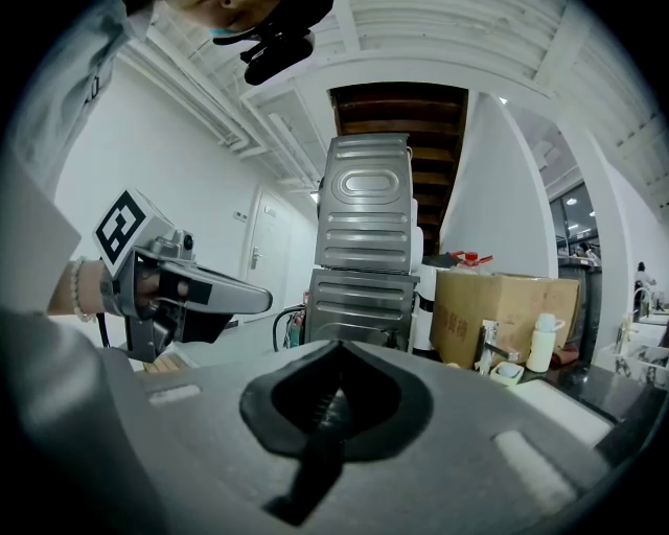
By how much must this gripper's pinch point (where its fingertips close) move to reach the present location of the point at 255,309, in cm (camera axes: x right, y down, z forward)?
(-6.7, -1.1, 2.4)

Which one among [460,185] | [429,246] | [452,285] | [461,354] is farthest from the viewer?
[429,246]

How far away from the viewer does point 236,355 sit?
1243 millimetres

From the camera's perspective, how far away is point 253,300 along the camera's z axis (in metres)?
0.128

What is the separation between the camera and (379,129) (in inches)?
49.32

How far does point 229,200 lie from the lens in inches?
67.00

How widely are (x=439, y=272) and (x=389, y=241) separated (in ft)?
1.394

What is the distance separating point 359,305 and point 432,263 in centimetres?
101.3

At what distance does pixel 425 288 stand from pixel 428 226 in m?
1.311

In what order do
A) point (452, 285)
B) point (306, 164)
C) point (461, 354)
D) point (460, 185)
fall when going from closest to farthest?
1. point (461, 354)
2. point (452, 285)
3. point (460, 185)
4. point (306, 164)

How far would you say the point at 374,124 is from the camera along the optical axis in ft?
4.155

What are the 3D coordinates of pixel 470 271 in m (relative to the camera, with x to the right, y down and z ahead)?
(0.618, 0.037, 0.603)

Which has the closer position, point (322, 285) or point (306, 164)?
point (322, 285)

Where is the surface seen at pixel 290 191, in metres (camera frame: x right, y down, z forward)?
(-0.901, -1.361, 2.779)

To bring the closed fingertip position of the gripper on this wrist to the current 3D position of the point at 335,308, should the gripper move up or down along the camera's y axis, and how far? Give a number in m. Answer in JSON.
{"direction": "down", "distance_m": 0.171}

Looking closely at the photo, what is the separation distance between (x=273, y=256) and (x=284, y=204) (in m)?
1.028

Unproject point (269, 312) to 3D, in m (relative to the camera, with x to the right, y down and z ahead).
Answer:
(-1.215, 0.885, 2.606)

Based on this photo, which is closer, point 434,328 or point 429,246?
point 434,328

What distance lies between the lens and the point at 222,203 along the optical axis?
1.614 meters

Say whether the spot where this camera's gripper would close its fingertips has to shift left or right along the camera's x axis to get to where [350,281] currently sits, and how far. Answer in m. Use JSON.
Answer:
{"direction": "right", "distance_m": 0.070}

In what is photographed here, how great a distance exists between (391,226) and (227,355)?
1.751 m

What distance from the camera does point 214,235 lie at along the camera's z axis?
157.5 centimetres

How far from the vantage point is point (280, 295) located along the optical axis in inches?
114.70

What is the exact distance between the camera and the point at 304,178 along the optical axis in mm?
2357

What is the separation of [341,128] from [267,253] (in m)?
2.082

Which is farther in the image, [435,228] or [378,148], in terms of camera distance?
[435,228]

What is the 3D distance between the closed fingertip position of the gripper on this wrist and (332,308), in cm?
67.7
